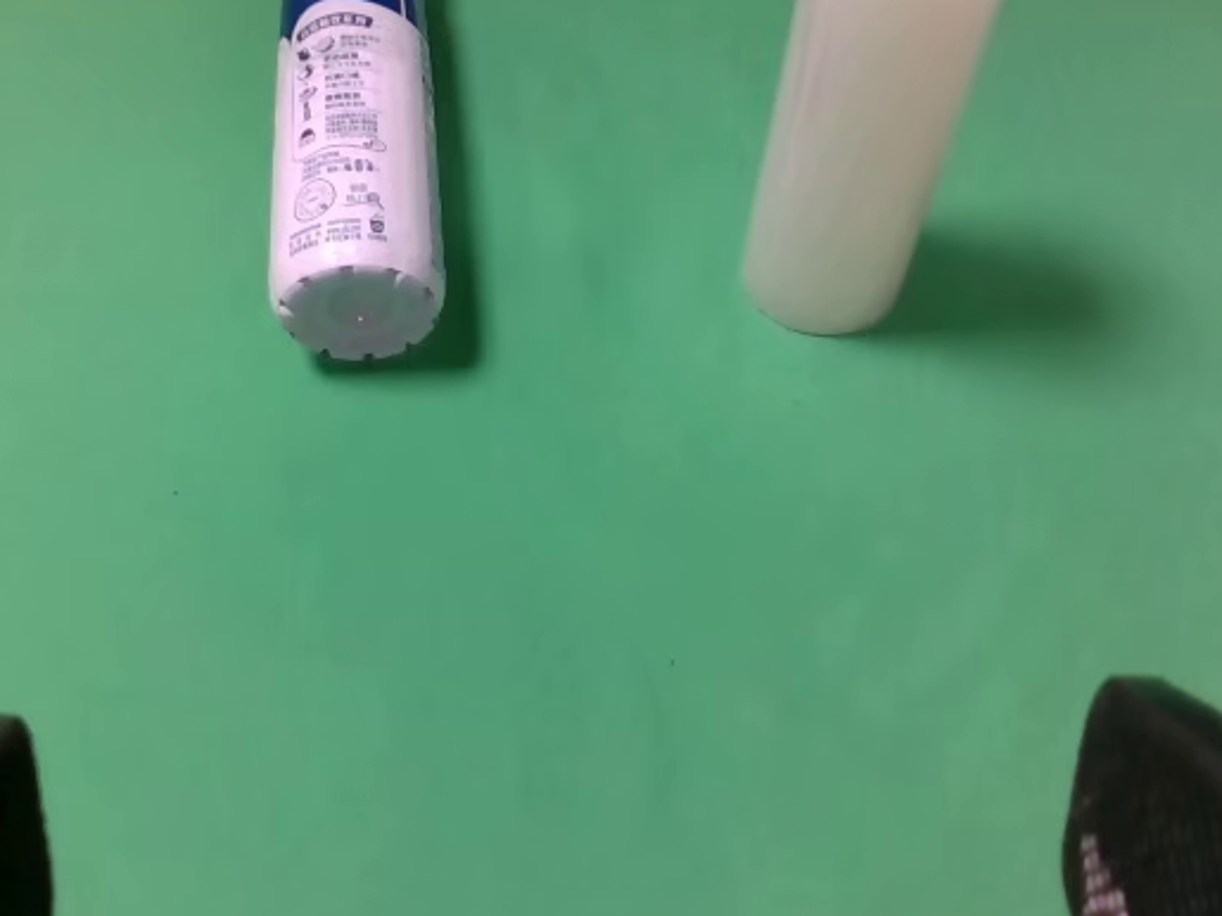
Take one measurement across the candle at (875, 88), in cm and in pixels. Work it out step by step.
Physical span ~ 4.5 cm
Opposite edges: (783, 61), (958, 114)
Span in pixels = sqrt((958 - 783)**2 + (114 - 61)**2) = 183 px
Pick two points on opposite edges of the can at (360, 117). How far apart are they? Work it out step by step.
Physical span ~ 4.6 cm
Opposite edges: (276, 117), (433, 117)
Span in pixels = 433 - 276 = 157 px
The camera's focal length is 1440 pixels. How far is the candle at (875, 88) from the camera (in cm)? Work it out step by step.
Distance from the camera = focal length * physical span / span in pixels = 1440 * 4.5 / 183 = 35.4 cm
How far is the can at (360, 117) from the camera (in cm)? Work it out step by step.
Distance from the camera = focal length * physical span / span in pixels = 1440 * 4.6 / 157 = 42.2 cm
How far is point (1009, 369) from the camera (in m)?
0.405
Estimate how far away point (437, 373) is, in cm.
41.1
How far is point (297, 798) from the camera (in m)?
0.329
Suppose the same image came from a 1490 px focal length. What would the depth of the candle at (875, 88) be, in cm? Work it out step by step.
Distance from the camera = focal length * physical span / span in pixels = 1490 * 4.5 / 183 = 36.6 cm
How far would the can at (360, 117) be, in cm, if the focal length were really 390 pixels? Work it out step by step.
Distance from the camera = focal length * physical span / span in pixels = 390 * 4.6 / 157 = 11.4 cm
